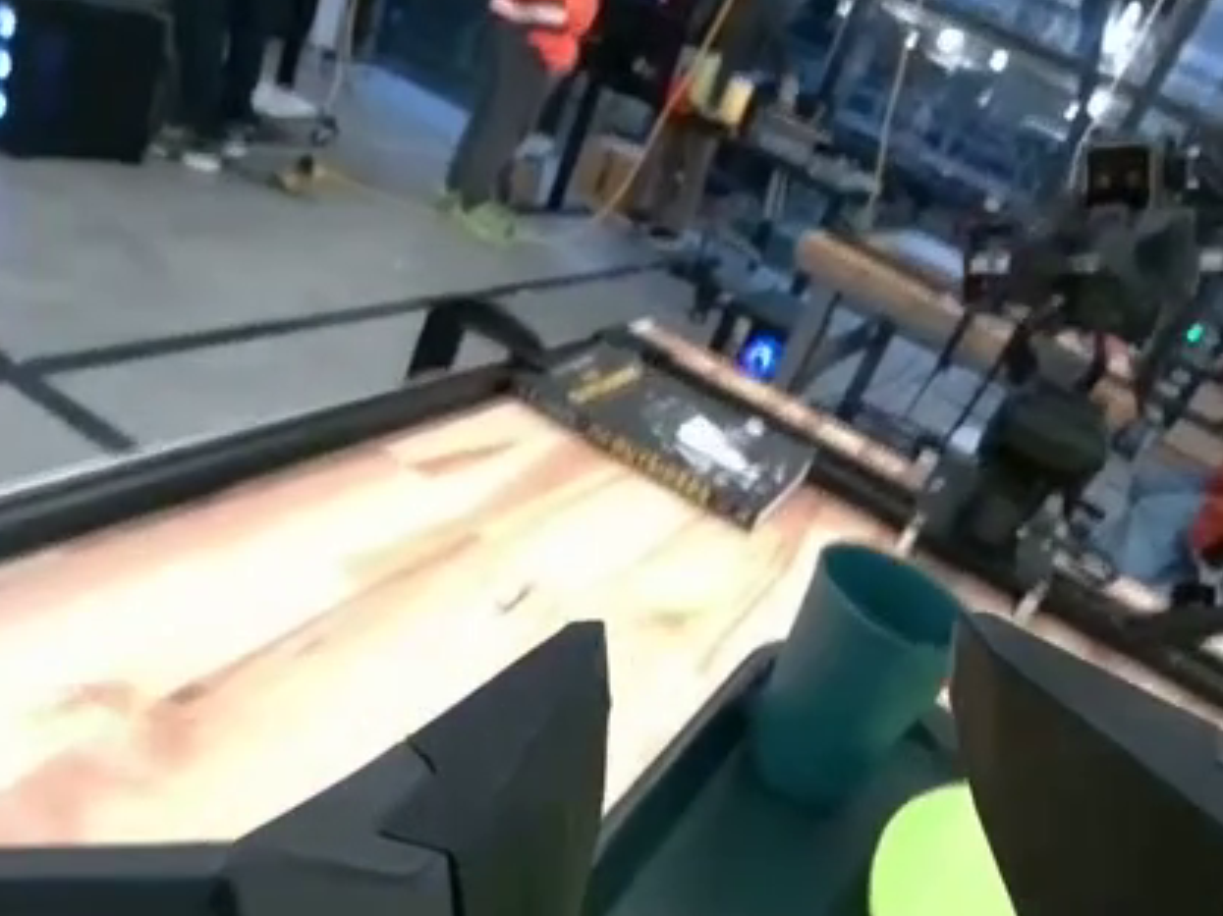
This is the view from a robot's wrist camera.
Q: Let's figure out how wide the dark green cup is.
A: 0.067 metres
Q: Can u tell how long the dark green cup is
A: 0.120 metres
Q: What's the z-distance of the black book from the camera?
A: 0.739 metres
